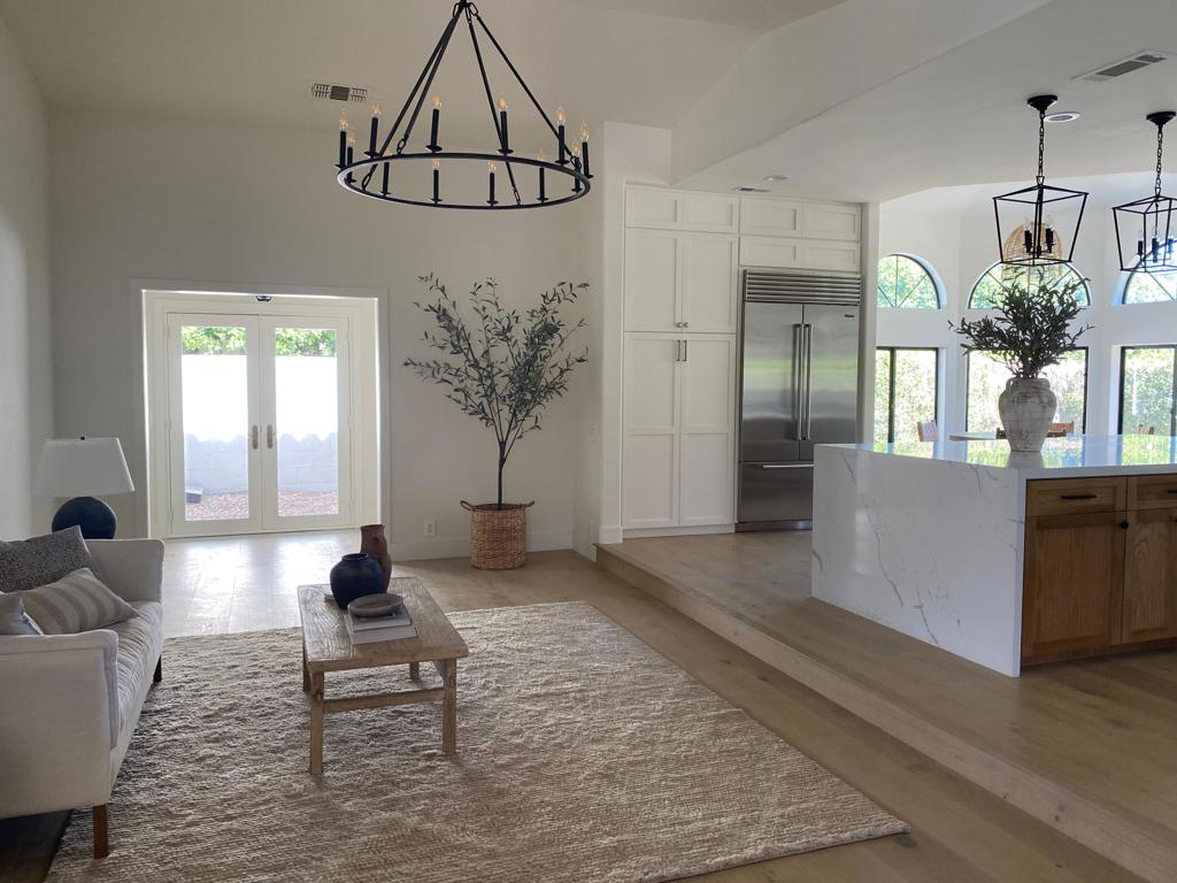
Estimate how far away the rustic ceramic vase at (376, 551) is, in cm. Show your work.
Endpoints: (370, 524), (384, 588)
True size ≈ 28.0 cm
Size in pixels = √((384 - 370)² + (588 - 524)²) = 66 px
Focal length ≈ 880 px
Distance from the camera = focal length · true size / size in pixels = 880 · 28.0 / 66 = 373.3 cm
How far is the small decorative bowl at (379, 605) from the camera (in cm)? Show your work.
Endpoints: (347, 609), (403, 602)
True size ≈ 21.8 cm
Size in pixels = √((403 - 347)² + (609 - 602)²) = 56 px
Distance from the camera = focal length · true size / size in pixels = 880 · 21.8 / 56 = 342.6 cm
